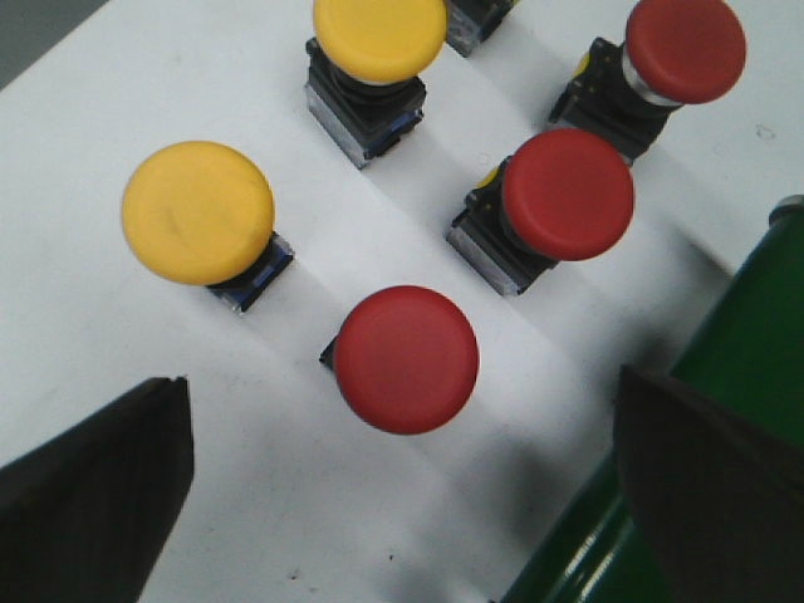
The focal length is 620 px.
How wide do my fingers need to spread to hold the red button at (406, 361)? About 1.5 inches.
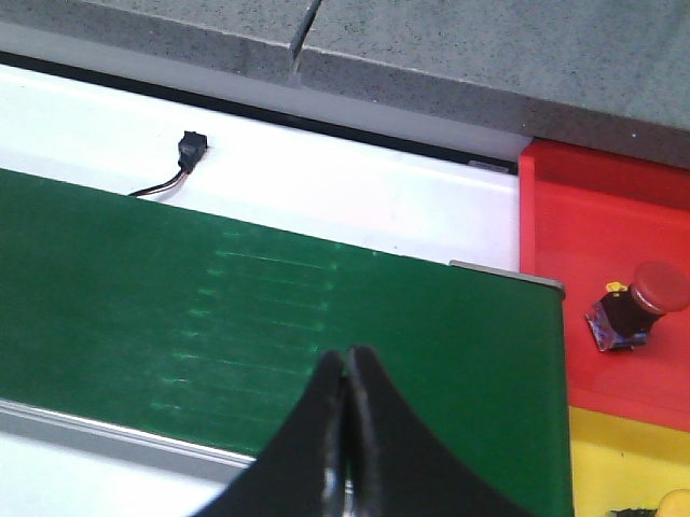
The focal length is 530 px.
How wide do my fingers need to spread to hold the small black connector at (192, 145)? About 0.9 inches.
